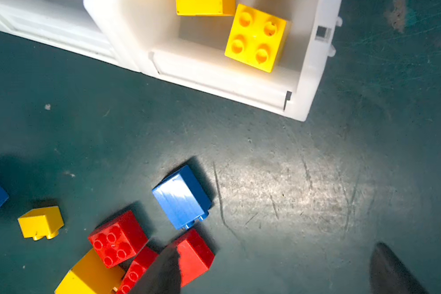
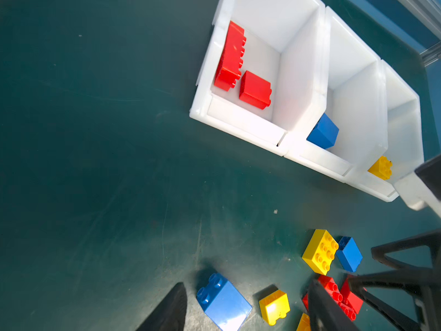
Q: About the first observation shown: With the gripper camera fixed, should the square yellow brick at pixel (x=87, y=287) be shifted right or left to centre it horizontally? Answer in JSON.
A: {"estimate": "right"}
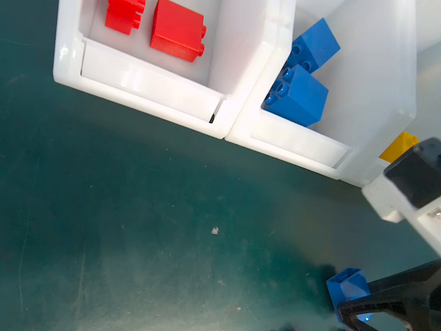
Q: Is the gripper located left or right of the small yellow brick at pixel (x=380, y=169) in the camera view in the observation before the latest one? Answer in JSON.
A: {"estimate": "left"}
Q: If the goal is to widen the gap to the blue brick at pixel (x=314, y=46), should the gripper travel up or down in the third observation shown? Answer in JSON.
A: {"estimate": "down"}
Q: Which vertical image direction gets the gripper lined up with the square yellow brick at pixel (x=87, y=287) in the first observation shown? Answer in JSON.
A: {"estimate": "down"}
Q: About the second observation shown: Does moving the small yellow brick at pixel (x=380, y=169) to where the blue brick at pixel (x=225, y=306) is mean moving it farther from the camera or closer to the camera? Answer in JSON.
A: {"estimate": "closer"}
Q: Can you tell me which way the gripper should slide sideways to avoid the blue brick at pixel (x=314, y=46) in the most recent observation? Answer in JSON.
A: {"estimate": "left"}
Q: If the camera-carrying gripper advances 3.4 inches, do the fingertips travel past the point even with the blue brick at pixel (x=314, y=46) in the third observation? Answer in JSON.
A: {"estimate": false}
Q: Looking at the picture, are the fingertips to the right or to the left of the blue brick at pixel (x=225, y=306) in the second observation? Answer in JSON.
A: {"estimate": "right"}
